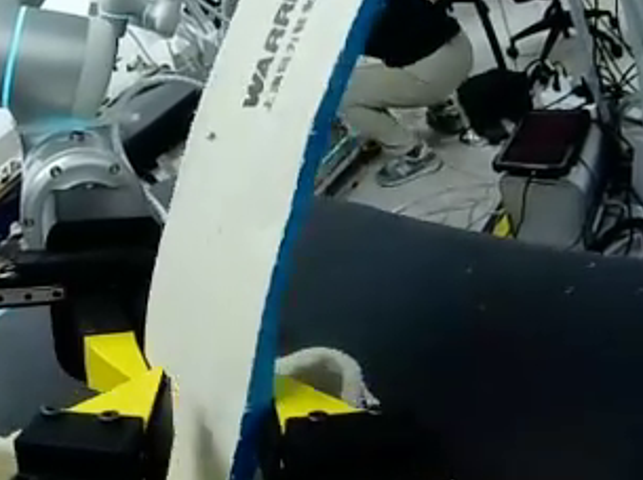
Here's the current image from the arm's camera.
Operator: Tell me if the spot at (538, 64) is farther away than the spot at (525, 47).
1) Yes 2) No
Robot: 2) No
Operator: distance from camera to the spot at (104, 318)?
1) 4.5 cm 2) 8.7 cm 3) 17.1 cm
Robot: 3) 17.1 cm
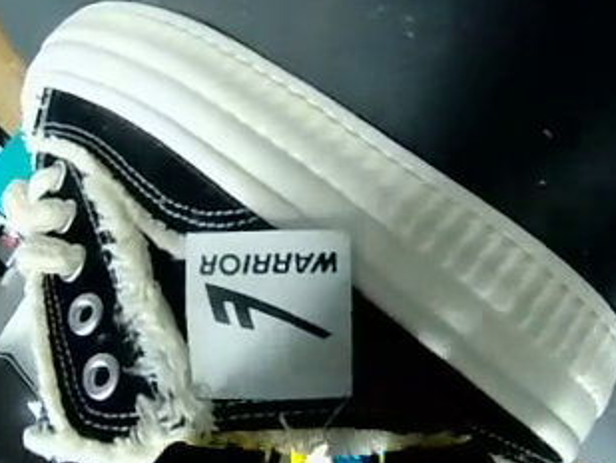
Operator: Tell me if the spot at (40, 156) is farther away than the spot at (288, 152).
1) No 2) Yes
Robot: 2) Yes
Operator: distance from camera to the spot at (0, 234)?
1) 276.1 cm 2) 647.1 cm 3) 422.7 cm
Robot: 1) 276.1 cm
